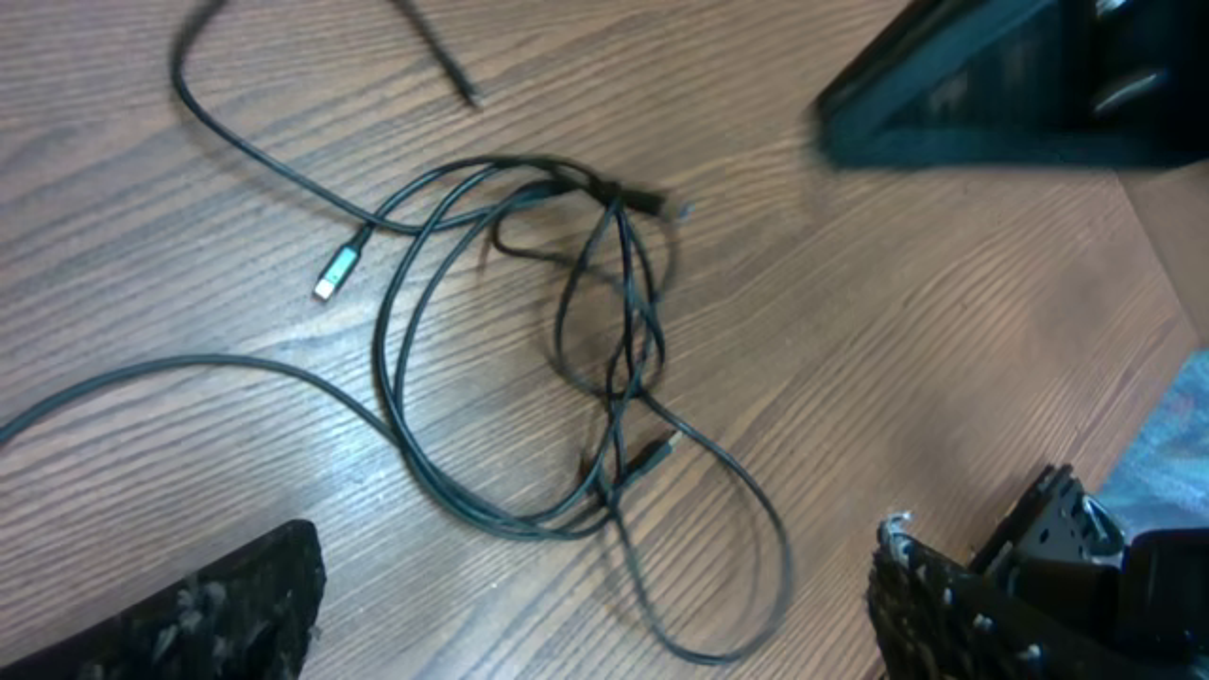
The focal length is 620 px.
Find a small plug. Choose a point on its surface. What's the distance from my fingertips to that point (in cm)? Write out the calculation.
Where the fingertips would meet: at (600, 558), depth ≈ 9.5 cm
Small plug: at (342, 263), depth ≈ 30.9 cm
Ahead = object depth − fingertip depth = 30.9 − 9.5 = 21.4 cm
Right of the fingertips ≈ -13.2 cm
Down from the fingertips ≈ -7.3 cm
Distance = √(ahead² + right² + down²) = √(21.4² + (-13.2)² + (-7.3)²) = 26.2 cm
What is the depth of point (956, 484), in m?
0.494
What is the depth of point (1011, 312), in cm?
58.2
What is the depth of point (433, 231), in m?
0.338
